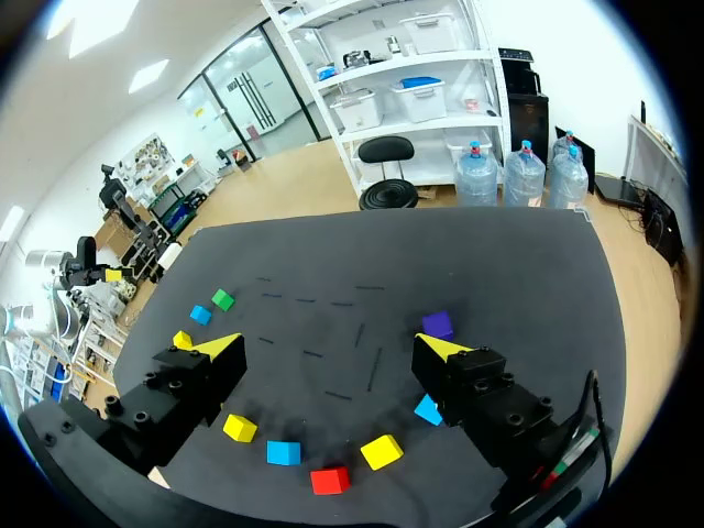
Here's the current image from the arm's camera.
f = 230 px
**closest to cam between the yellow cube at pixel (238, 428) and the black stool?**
The yellow cube.

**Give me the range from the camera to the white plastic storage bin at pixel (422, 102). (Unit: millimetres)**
Approx. 1020 millimeters.

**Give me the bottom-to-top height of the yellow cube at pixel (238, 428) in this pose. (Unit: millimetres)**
Approx. 29 millimeters.

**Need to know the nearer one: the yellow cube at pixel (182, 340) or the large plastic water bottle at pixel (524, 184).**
The yellow cube.

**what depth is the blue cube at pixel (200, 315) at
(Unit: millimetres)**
Approx. 413 millimeters.

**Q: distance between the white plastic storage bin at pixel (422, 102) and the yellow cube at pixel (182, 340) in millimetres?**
Approx. 1448 millimeters.

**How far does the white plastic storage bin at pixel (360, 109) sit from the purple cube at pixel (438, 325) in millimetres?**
Approx. 1392 millimeters.

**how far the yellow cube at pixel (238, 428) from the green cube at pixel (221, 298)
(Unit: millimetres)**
Approx. 263 millimeters.

